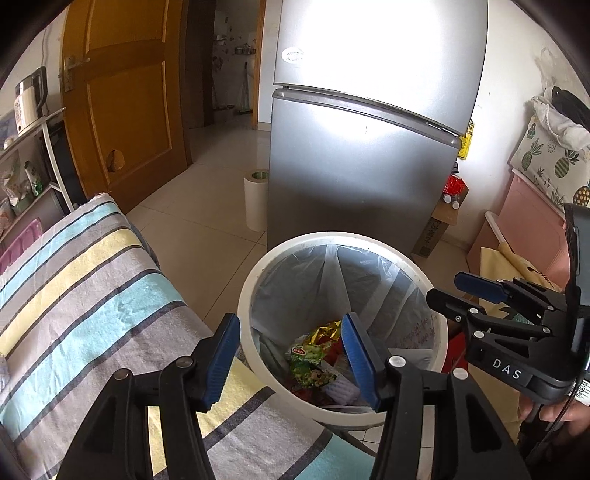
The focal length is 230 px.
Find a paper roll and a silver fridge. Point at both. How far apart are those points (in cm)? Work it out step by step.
Paper roll: at (257, 179), depth ~ 89.7 cm
Silver fridge: at (373, 100), depth ~ 38.9 cm
Offset in the image plane ~ 32.7 cm
Depth offset = 89.7 - 38.9 = 50.8 cm
Distance = sqrt(offset in the image plane**2 + depth offset**2) = sqrt(32.7**2 + 50.8**2) = 60.4 cm
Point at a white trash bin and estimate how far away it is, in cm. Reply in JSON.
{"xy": [314, 279], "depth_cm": 33.9}
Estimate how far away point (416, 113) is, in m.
0.368
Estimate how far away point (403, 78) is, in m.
0.325
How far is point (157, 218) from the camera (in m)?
1.019
